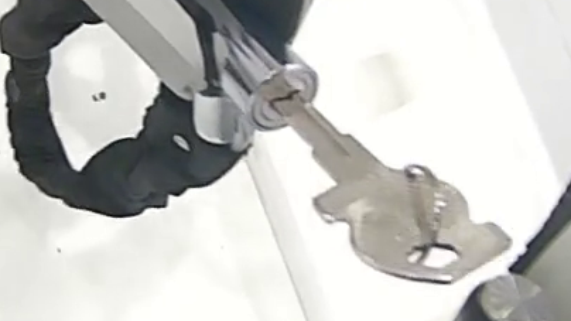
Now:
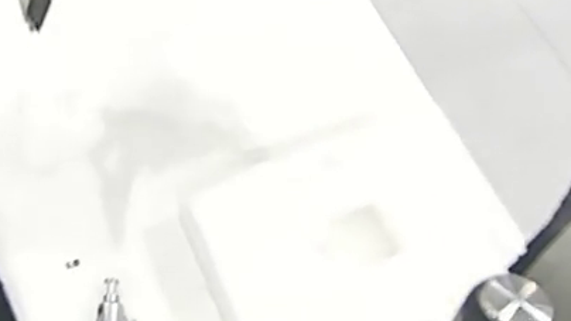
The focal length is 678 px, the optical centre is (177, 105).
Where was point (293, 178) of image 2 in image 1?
[325, 23]
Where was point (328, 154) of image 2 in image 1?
[358, 0]
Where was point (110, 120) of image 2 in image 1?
out of view
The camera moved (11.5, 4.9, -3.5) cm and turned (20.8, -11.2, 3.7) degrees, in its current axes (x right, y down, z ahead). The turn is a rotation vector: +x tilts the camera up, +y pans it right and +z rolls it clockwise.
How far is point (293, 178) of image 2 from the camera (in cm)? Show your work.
In image 1: (325, 23)
Lens distortion: small
Corrected for the turn = (325, 23) rotated by (-20.8, 11.2, -3.7) degrees = (480, 261)
Parallax in x = 480 − 293 = 187 px
Pixels from centre = 480 − 177 = 303 px
Depth = (focal length × move right − pixels from centre × move ahead) / parallax = (678 × 11.5 − 303 × (-3.5)) / 187 = (7797 − (-1060.5)) / 187 = 8857.5 / 187 = 47.4 cm
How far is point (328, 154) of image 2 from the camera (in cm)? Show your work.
In image 1: (358, 0)
Lens distortion: small
Corrected for the turn = (358, 0) rotated by (-20.8, 11.2, -3.7) degrees = (513, 234)
Parallax in x = 513 − 328 = 185 px
Pixels from centre = 513 − 177 = 336 px
Depth = (focal length × move right − pixels from centre × move ahead) / parallax = (678 × 11.5 − 336 × (-3.5)) / 185 = (7797 − (-1176)) / 185 = 8973 / 185 = 48.5 cm
